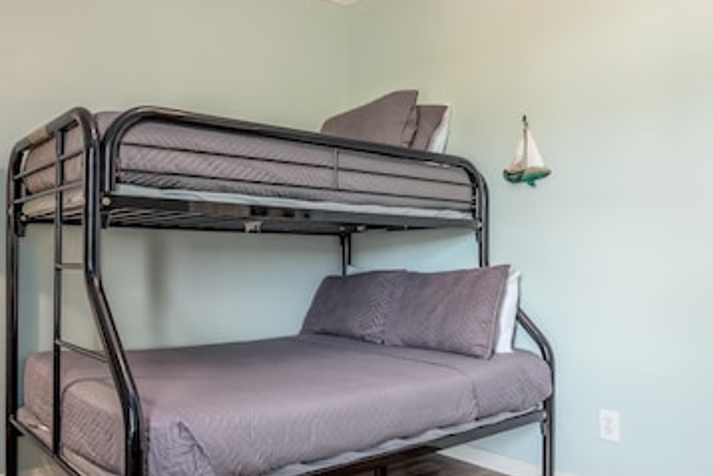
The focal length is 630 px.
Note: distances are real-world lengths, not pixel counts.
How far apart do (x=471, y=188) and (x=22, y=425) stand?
80.4 inches

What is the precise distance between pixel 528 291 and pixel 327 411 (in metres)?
1.34

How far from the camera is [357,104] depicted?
11.9 ft

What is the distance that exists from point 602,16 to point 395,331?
1.48 metres

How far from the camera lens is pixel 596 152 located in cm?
257

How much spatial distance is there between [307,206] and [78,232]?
3.65ft

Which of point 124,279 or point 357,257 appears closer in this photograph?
point 124,279

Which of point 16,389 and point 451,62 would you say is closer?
point 16,389

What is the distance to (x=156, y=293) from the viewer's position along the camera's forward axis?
2.79 meters

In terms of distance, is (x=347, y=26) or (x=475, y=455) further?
(x=347, y=26)

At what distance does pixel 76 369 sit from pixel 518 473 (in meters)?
1.87

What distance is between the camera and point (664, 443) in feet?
7.70

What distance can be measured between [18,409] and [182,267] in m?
0.92

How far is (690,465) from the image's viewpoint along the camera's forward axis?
2282mm

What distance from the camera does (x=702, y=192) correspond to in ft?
7.49

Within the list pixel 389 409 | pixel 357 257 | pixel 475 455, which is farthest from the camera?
pixel 357 257

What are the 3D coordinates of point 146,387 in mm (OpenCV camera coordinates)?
(-612, 434, 1763)

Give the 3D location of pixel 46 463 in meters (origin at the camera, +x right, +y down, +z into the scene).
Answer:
(-1.26, 0.92, 2.42)

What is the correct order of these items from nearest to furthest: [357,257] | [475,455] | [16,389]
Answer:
[16,389]
[475,455]
[357,257]

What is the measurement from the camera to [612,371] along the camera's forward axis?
8.19 feet

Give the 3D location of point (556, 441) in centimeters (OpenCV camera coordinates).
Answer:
(80, 83, 264)

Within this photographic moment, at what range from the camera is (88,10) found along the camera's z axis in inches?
104

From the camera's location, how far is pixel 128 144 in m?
1.67
